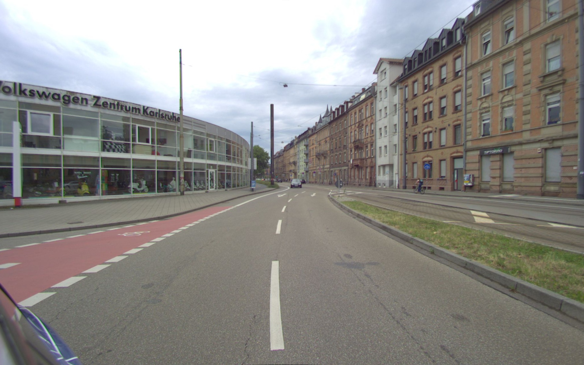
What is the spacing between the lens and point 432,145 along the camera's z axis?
112ft

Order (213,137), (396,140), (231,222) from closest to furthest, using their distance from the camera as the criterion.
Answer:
(231,222) → (213,137) → (396,140)

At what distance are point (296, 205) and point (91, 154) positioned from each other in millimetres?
15079

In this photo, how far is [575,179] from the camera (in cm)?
1953

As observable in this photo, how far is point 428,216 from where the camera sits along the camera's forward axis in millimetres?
10038

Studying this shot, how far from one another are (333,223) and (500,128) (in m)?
22.9

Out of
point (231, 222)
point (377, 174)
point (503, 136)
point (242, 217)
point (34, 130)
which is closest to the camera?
point (231, 222)

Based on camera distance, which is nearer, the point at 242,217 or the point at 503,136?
the point at 242,217

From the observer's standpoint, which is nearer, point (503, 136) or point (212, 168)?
point (503, 136)

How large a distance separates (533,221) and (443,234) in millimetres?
4823

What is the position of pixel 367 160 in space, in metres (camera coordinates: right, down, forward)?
(13.67, -3.55, 51.97)

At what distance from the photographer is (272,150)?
4695 centimetres

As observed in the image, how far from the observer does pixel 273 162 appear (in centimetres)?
4702

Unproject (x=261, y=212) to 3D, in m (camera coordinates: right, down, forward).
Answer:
(-1.21, 1.43, 14.36)

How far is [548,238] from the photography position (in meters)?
6.81

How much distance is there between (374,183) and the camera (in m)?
43.3

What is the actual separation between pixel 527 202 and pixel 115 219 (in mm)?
21859

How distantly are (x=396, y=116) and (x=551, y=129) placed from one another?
22211 millimetres

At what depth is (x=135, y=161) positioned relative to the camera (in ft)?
80.7

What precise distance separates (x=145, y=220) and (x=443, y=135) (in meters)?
31.0

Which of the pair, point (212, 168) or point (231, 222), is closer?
point (231, 222)

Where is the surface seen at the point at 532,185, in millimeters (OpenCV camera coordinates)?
(18104, 282, 22394)

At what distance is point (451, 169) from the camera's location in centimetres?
3132
